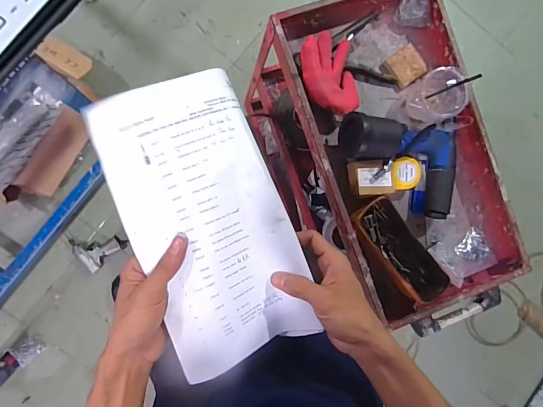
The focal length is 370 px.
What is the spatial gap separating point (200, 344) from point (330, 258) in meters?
0.160

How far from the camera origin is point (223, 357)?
0.372 m

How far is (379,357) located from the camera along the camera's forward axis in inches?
14.29

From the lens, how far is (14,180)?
1.121 meters

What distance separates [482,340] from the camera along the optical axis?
4.729ft

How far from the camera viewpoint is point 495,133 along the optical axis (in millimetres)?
1645

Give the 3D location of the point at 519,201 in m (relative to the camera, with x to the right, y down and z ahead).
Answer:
(1.157, -0.007, 1.715)

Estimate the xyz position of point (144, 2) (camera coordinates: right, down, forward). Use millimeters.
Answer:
(-465, -736, 1336)

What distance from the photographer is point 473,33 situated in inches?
59.80

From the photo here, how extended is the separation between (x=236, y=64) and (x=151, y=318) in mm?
1236

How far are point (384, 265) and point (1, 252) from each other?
52.53 inches

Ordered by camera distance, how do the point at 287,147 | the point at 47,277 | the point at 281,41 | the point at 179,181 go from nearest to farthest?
1. the point at 179,181
2. the point at 281,41
3. the point at 287,147
4. the point at 47,277

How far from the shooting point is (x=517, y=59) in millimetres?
1517

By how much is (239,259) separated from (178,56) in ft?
3.935

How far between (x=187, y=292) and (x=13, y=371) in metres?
1.241

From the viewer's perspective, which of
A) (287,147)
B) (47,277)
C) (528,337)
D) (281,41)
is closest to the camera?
(281,41)

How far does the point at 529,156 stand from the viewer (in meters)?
1.604

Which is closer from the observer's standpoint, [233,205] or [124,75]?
[233,205]

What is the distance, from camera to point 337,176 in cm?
77.4

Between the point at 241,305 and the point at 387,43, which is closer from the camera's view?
the point at 241,305

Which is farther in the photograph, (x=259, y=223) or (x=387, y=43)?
(x=387, y=43)

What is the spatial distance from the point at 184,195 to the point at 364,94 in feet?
1.800

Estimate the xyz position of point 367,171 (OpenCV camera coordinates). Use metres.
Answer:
(0.190, -0.063, 0.724)
